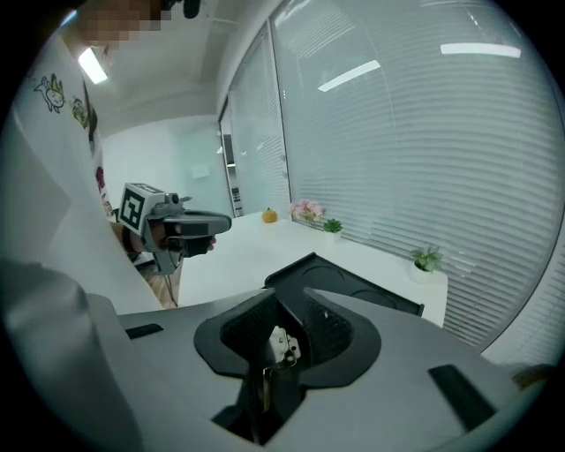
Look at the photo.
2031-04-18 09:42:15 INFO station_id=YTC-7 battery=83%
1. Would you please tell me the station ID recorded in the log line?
The station ID recorded in the log line is YTC-7.
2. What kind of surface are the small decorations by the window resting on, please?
A white tabletop
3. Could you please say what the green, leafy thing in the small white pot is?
A potted plant
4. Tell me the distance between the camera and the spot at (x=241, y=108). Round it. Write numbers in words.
one hundred seven centimetres
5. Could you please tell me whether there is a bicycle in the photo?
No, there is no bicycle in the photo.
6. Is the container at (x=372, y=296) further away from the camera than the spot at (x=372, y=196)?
no
